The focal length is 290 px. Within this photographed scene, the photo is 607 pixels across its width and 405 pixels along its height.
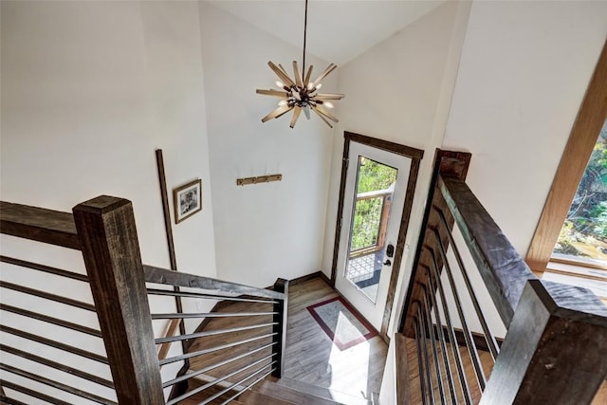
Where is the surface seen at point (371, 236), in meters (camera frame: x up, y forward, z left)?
(-0.40, 3.48, -0.80)

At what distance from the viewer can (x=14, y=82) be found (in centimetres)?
132

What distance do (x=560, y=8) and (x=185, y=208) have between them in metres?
2.77

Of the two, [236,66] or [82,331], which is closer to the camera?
[82,331]

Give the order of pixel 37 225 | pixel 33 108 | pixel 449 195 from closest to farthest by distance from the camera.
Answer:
pixel 37 225, pixel 449 195, pixel 33 108

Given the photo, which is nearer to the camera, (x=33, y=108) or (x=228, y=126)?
(x=33, y=108)

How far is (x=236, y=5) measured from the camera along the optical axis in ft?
8.23

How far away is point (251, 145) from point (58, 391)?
240cm

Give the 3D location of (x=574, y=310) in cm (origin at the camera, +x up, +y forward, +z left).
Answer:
(-15, 42, -39)

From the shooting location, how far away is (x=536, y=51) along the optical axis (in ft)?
4.58

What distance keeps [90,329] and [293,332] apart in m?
2.94

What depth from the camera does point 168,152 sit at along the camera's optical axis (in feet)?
7.81

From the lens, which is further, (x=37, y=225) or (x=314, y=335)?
(x=314, y=335)

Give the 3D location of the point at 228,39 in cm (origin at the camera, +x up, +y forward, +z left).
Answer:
(149, 268, 69)

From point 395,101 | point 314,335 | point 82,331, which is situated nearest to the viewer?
point 82,331

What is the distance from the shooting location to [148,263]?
227 centimetres

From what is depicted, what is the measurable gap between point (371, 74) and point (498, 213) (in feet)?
6.26

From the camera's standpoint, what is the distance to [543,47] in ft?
4.55

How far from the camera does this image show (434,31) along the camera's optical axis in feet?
7.58

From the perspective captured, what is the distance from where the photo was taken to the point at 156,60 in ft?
6.89

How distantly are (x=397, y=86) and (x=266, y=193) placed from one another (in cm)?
179

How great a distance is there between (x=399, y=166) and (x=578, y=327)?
8.39ft

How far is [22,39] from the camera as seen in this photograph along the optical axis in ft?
4.35
